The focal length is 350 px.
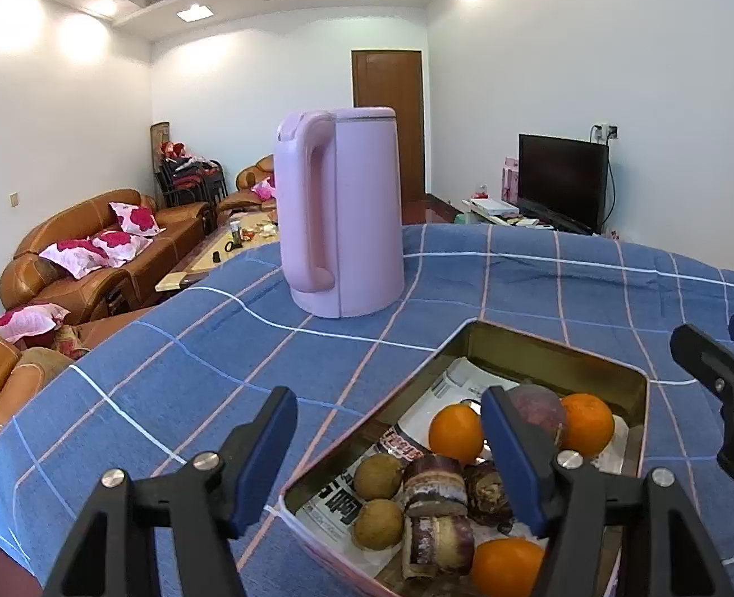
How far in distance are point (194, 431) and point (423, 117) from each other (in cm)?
441.1

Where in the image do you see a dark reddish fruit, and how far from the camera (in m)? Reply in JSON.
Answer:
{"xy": [537, 406], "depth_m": 0.159}

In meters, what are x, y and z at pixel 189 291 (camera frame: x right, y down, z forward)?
(-0.211, -0.009, 0.371)

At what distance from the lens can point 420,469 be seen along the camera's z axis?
0.513 feet

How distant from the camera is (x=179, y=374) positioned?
0.853ft

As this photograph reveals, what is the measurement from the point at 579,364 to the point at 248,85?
4398mm

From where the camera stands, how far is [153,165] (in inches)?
135.25

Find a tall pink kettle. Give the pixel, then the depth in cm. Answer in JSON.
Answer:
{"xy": [341, 213], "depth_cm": 31.4}

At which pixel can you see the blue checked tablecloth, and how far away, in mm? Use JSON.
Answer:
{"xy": [201, 359], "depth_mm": 283}

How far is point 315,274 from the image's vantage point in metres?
0.294

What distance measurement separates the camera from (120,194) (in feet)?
8.119

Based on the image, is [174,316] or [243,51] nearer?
[174,316]

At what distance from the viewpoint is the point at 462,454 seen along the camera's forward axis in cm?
17.6

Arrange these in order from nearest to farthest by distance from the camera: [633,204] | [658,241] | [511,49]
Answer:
[658,241], [633,204], [511,49]

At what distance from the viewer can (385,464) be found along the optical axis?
165 millimetres

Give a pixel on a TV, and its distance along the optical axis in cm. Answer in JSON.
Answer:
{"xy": [563, 182], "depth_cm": 152.1}

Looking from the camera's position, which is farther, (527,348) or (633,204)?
(633,204)

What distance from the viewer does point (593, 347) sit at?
27.5 centimetres

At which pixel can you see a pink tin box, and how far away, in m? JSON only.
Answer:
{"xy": [560, 356], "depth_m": 0.217}

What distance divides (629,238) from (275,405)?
5.792 ft

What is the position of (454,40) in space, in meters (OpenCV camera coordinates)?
(0.845, -2.630, 2.685)

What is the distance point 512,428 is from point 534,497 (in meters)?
0.024
